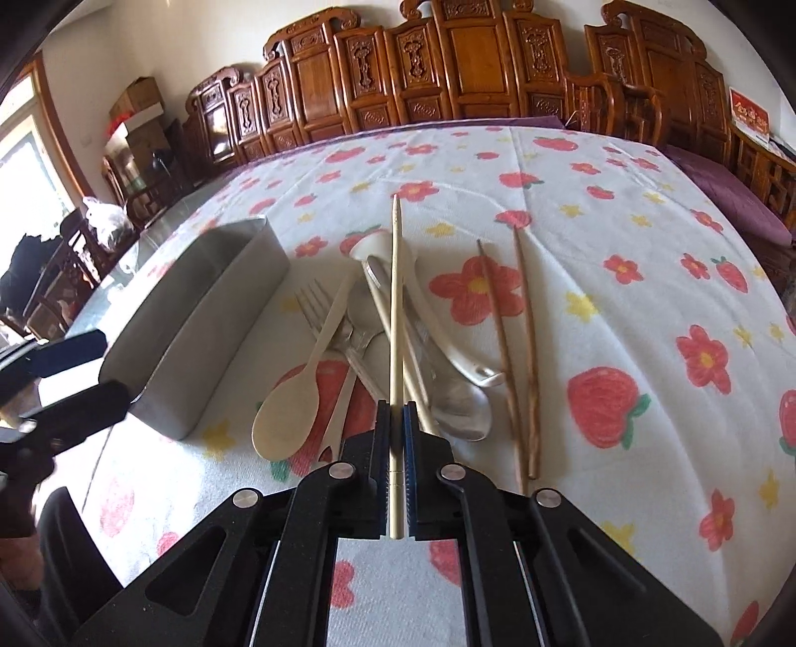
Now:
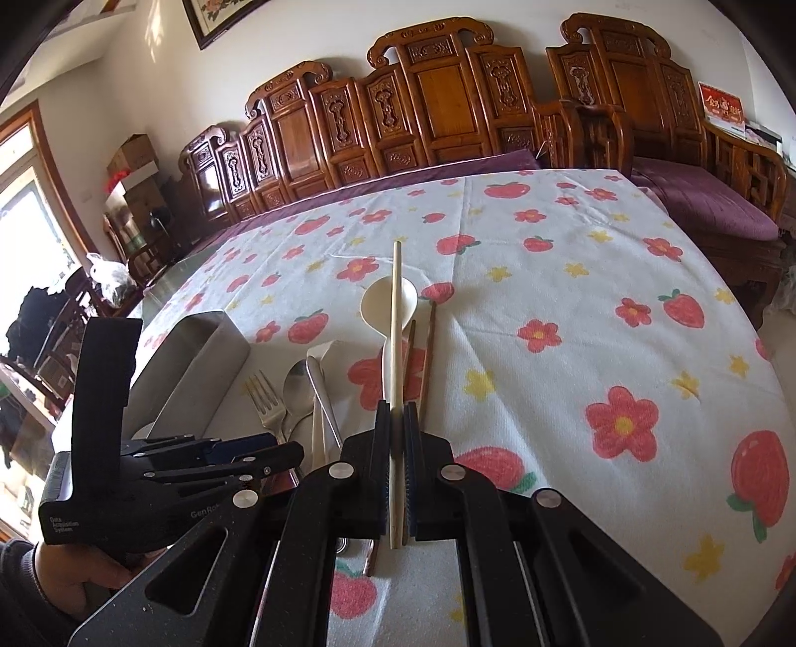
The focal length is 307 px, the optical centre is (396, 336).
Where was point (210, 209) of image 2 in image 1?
[216, 152]
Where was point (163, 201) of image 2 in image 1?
[166, 143]
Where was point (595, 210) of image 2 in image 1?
[643, 175]
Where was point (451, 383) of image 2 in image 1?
[553, 302]
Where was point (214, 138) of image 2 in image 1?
[226, 79]
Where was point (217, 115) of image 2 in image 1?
[231, 57]
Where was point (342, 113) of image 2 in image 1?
[367, 59]
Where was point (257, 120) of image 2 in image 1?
[275, 61]
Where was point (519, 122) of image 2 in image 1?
[549, 89]
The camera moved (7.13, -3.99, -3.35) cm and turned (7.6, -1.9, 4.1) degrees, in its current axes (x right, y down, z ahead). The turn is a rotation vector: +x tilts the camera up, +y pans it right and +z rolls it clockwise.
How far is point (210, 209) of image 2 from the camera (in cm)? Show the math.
In image 1: (216, 152)
Lens distortion: too large to triangulate
Estimated depth ≈ 153.5 cm
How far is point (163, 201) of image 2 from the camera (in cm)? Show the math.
In image 1: (166, 143)
Lens distortion: too large to triangulate
Estimated depth ≈ 148.4 cm
